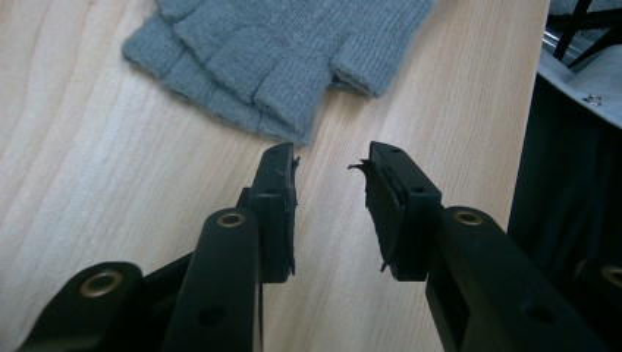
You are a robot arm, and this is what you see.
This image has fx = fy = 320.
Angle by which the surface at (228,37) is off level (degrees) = 9°
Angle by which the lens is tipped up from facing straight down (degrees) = 16°
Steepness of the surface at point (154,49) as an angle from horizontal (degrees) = 4°
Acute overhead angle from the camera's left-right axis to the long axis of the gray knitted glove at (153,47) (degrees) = 35°
